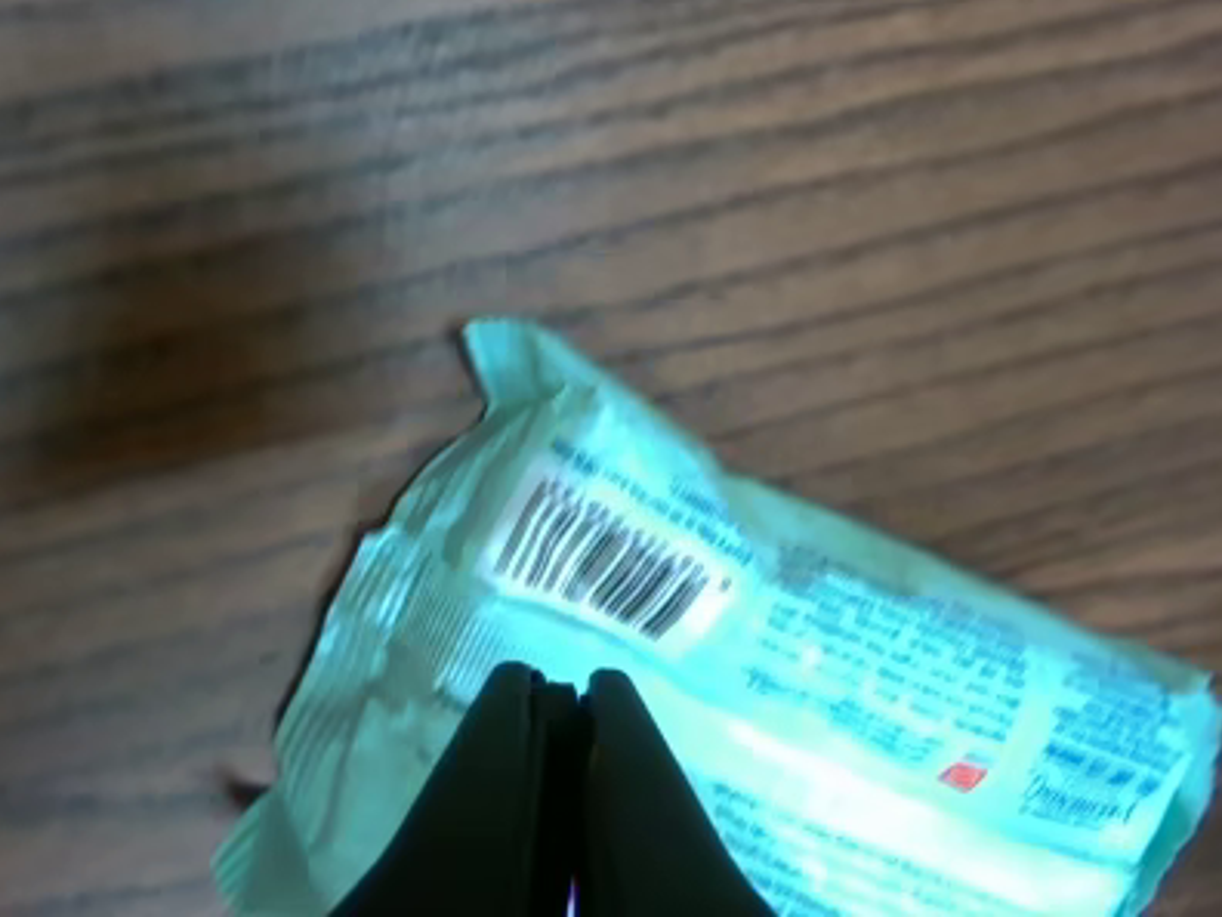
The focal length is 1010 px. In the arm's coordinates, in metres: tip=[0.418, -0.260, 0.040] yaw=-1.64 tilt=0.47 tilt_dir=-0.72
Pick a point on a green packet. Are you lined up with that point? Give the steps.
Green packet: at (942, 748)
Going straight down, the gripper lands at: (488, 631)
Gap right in the image ≈ 0.058 m
Gap up in the image ≈ -0.019 m
Image right, in the arm's axes = (cos(yaw), sin(yaw)) = (cos(-1.64), sin(-1.64)) = (-0.069, -0.998)
Image up, in the arm's axes = (-sin(yaw), cos(yaw)) = (0.998, -0.069)
Move = gap right × image right + gap up × image up = 0.058 × (-0.069, -0.998) + (-0.019) × (0.998, -0.069) = (-0.023, -0.057) m
New position = tip + move = (0.418, -0.260) + (-0.023, -0.057) = (0.395, -0.317) m
Distance to move = √((-0.023)² + (-0.057)²) = 0.061 m
Lined up (within 0.02 m)? 0.061 ≥ 0.02, so no
